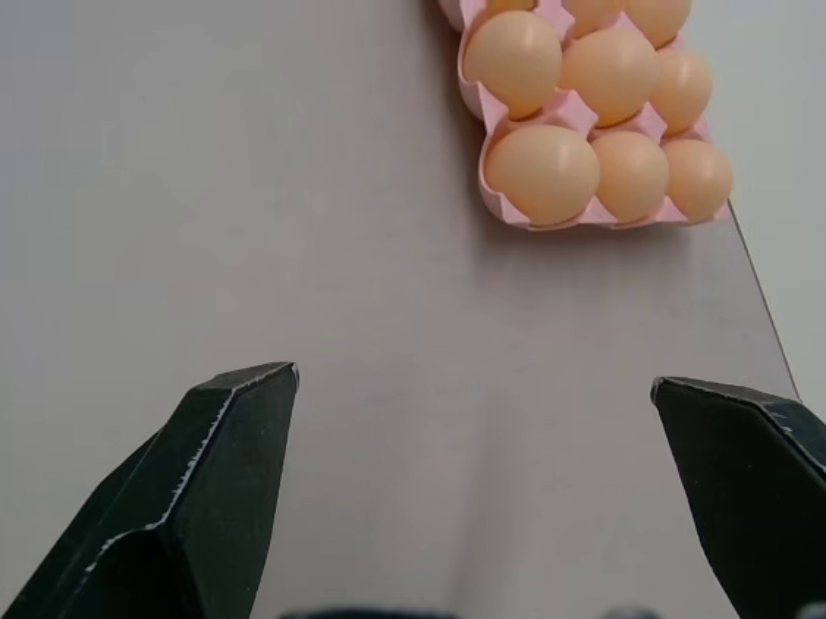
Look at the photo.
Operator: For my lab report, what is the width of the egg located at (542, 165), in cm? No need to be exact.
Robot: Roughly 4 cm.
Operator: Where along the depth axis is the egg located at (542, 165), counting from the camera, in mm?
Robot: Around 223 mm.
